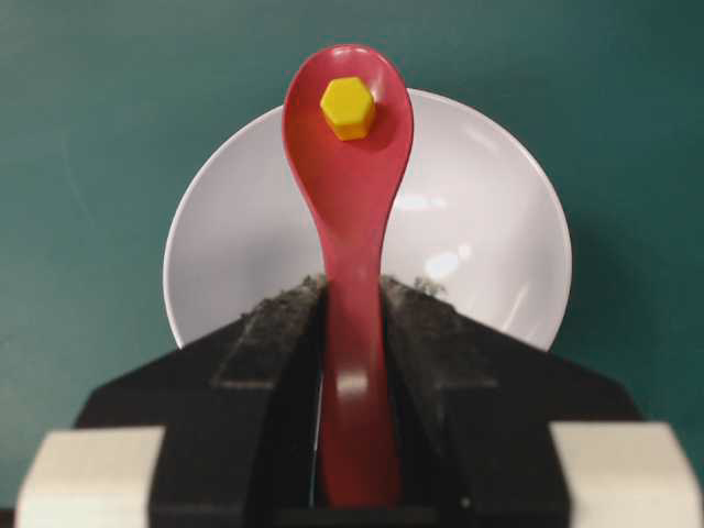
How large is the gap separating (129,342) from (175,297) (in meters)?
0.078

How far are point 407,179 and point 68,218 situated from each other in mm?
177

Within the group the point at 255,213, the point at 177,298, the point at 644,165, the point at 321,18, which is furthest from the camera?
the point at 321,18

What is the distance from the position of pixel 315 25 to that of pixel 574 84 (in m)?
0.152

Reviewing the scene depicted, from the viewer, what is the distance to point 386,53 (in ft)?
1.331

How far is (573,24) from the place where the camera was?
404 mm

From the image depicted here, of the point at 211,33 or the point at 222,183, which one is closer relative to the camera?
the point at 222,183

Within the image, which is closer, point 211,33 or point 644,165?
point 644,165

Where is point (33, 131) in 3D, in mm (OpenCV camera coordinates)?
(-176, -80, 399)

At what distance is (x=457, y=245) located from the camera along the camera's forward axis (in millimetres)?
325

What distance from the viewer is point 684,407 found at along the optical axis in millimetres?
301

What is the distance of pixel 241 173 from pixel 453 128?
0.093 metres

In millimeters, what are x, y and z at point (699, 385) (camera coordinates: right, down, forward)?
(150, 47, 305)

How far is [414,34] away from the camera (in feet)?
1.345

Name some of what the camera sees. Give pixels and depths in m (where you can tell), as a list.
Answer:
- bowl (483, 231): 0.314 m
- spoon (350, 209)
- block (348, 107)

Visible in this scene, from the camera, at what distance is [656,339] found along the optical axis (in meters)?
0.316

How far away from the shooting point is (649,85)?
0.380 meters

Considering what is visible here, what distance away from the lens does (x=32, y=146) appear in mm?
394
